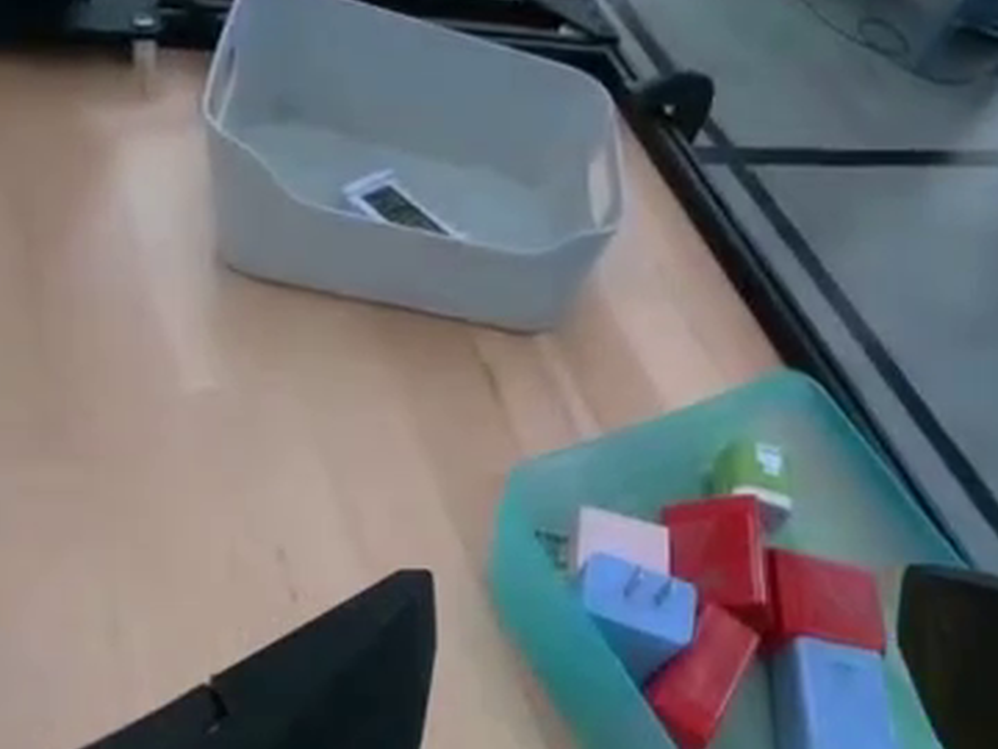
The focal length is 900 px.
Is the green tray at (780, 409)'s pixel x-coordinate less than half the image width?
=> No.
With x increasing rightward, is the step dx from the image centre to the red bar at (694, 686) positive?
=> Yes.
